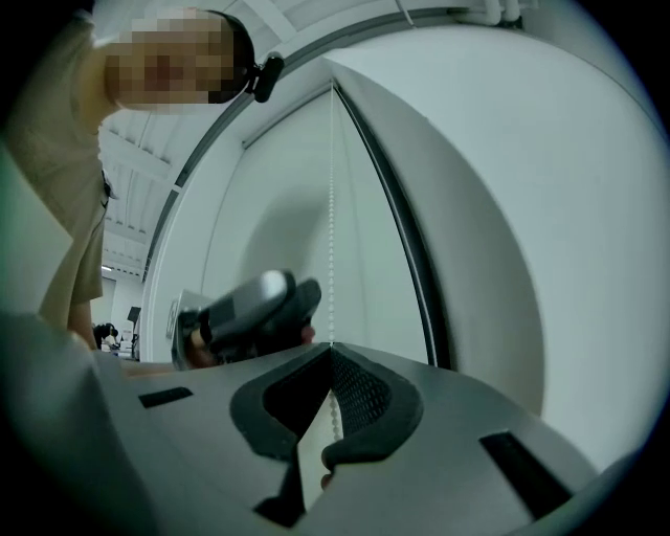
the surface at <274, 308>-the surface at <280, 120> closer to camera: the surface at <274, 308>
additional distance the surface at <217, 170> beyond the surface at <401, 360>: 0.666 m
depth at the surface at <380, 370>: 0.068 m
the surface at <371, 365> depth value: 0.073 m
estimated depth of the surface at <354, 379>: 0.077 m
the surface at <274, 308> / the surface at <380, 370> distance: 0.074 m
